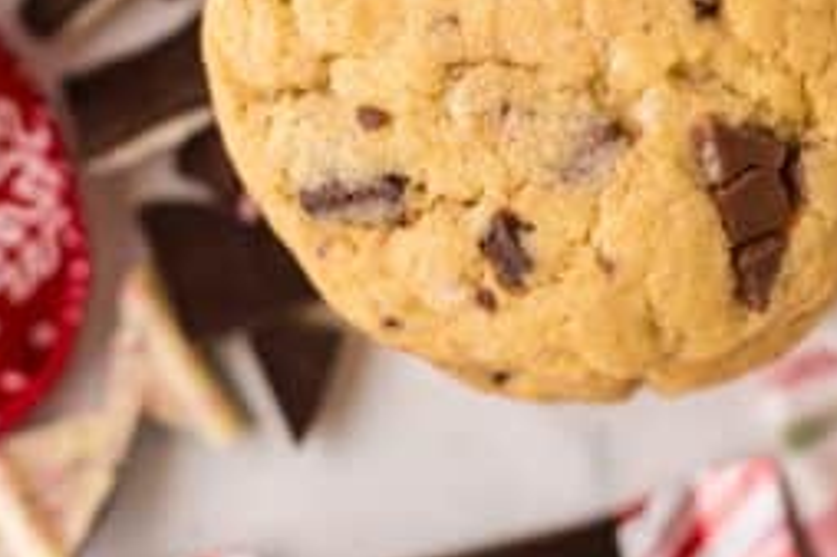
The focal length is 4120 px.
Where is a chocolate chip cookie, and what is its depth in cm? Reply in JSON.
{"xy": [581, 44], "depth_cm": 41.4}
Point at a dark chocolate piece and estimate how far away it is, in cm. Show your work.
Location: (749, 199)
Edges: (739, 126), (766, 304)
Size in the image = sqrt((766 - 739)^2 + (304 - 126)^2) = 180 px
Physical size: about 1.8 cm
Depth = focal length * physical size / size in the image = 4120 * 1.8 / 180 = 41.2 cm
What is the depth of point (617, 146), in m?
0.414
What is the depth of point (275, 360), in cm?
51.2
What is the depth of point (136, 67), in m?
0.516
